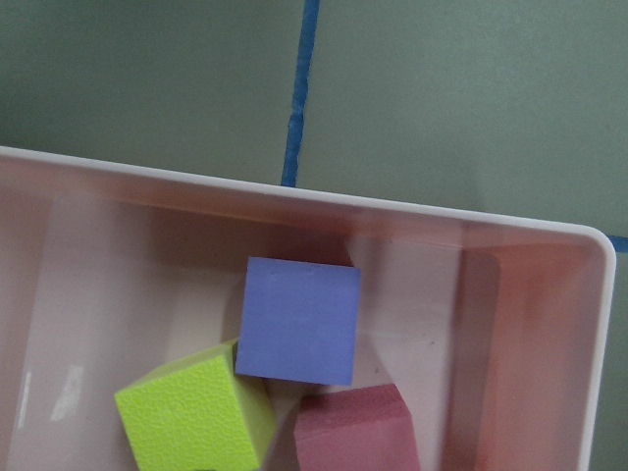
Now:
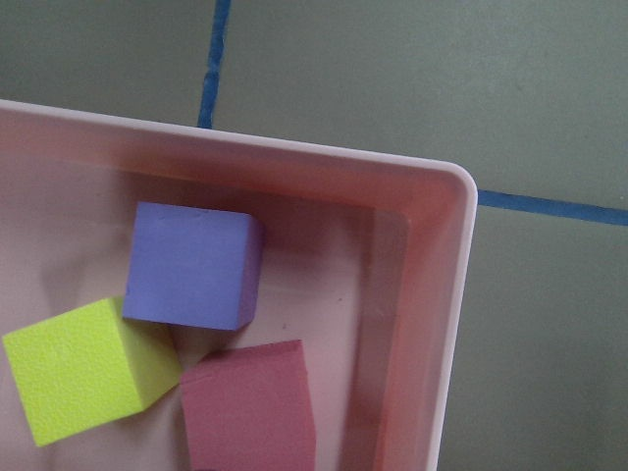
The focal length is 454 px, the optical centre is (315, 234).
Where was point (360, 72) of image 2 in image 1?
[447, 113]
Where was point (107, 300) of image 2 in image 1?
[221, 357]
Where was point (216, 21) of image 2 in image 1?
[300, 62]
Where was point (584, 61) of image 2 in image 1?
out of view
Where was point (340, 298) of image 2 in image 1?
[432, 342]
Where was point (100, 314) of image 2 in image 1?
[215, 372]
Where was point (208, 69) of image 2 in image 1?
[293, 110]
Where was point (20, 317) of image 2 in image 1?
[109, 363]
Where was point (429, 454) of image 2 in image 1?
out of view
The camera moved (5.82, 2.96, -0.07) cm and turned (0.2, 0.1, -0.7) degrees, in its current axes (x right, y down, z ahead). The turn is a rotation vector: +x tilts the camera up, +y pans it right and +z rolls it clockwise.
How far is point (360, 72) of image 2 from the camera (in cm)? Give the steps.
Same point in image 1: (447, 113)
Lens distortion: small
With the camera's turn undone = (447, 113) rotated by (-0.2, -0.1, 0.7) degrees = (447, 116)
Parallax in x = 447 - 360 = 87 px
Pixels from centre = 447 - 315 = 132 px
Depth = (focal length × move right - pixels from centre × move ahead) / parallax = (454 × 5.82 - 132 × (-0.07)) / 87 = (2642.28 - (-9.24)) / 87 = 2651.52 / 87 = 30.5 cm
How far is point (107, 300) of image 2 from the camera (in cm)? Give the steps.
Same point in image 1: (221, 357)
Lens distortion: small
With the camera's turn undone = (221, 357) rotated by (-0.2, -0.1, 0.7) degrees = (219, 358)
Parallax in x = 219 - 107 = 112 px
Pixels from centre = 219 - 315 = -96 px
Depth = (focal length × move right - pixels from centre × move ahead) / parallax = (454 × 5.82 - (-96) × (-0.07)) / 112 = (2642.28 - 6.72) / 112 = 2635.56 / 112 = 23.5 cm
